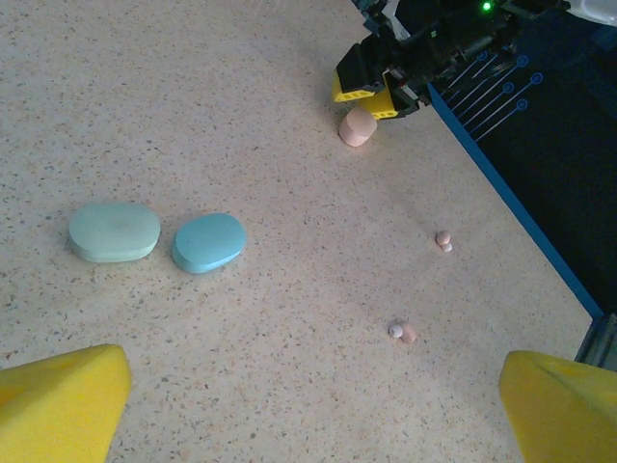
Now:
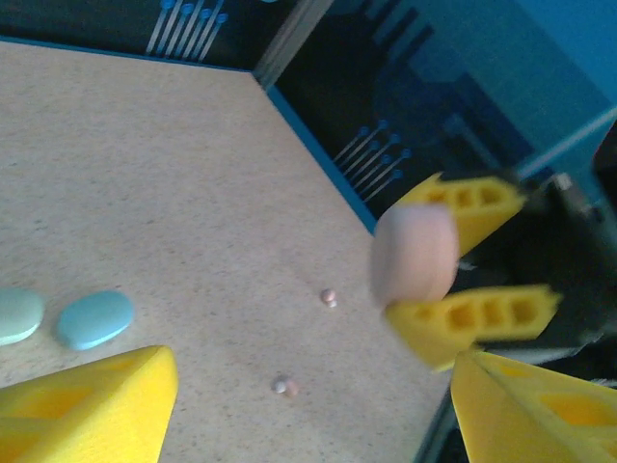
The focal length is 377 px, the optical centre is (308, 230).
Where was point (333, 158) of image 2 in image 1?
[440, 92]
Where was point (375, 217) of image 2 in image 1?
[487, 158]
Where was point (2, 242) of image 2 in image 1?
[118, 160]
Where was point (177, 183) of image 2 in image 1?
[281, 110]
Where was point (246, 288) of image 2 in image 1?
[356, 224]
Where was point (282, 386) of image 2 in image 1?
[399, 330]
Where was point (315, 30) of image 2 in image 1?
out of view
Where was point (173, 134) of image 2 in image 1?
[273, 58]
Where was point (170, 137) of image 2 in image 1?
[270, 61]
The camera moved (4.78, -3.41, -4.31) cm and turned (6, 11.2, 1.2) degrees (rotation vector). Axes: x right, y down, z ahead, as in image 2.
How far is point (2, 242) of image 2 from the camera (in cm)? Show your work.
In image 1: (118, 160)
Lens distortion: small
With the camera's turn undone = (118, 160) rotated by (-6, -11.2, -1.2) degrees = (17, 199)
Shift in y = 199 - 242 = -43 px
Pixels from centre = 199 - 230 = -31 px
Depth = (focal length * move down - pixels from centre * move ahead) / shift = (377 * (-3.41) - (-31) * (-4.31)) / (-43) = (-1285.57 - 133.61) / (-43) = -1419.18 / (-43) = 33.0 cm
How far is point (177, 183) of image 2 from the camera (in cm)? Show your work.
In image 1: (281, 110)
Lens distortion: small
With the camera's turn undone = (281, 110) rotated by (-6, -11.2, -1.2) degrees = (205, 150)
Shift in y = 150 - 183 = -33 px
Pixels from centre = 150 - 230 = -80 px
Depth = (focal length * move down - pixels from centre * move ahead) / shift = (377 * (-3.41) - (-80) * (-4.31)) / (-33) = (-1285.57 - 344.8) / (-33) = -1630.37 / (-33) = 49.4 cm
